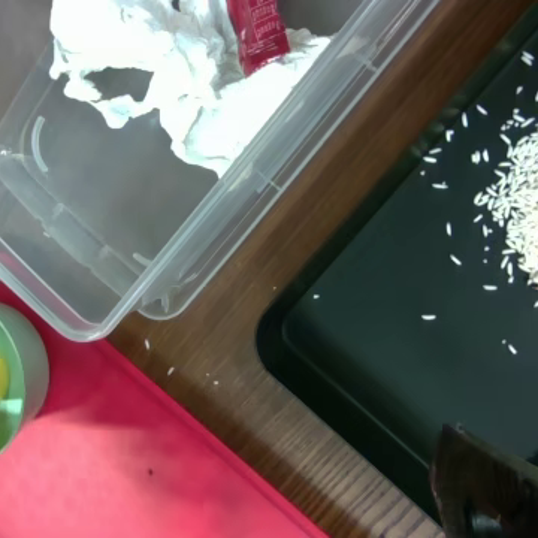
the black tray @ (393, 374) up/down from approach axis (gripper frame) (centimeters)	down by 10.1
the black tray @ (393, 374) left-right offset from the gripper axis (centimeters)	right by 11.2
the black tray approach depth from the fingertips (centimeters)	15.8
